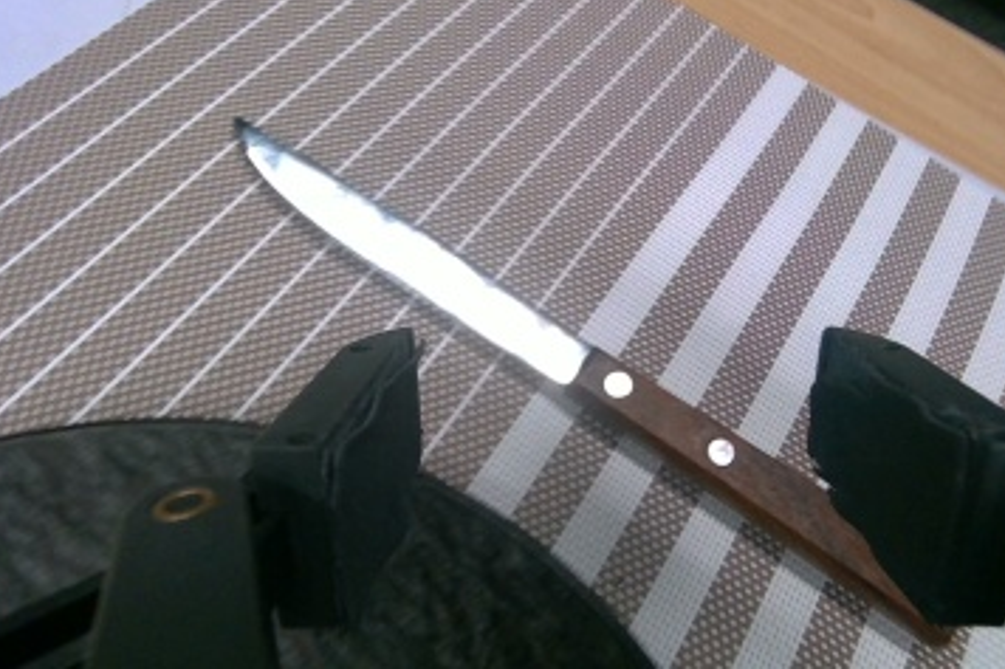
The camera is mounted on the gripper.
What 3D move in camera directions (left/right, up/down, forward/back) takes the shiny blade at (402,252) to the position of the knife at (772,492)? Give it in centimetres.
Right: 8.6 centimeters / down: 5.5 centimeters / back: 1.9 centimeters.
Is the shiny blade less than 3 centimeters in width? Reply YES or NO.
YES.
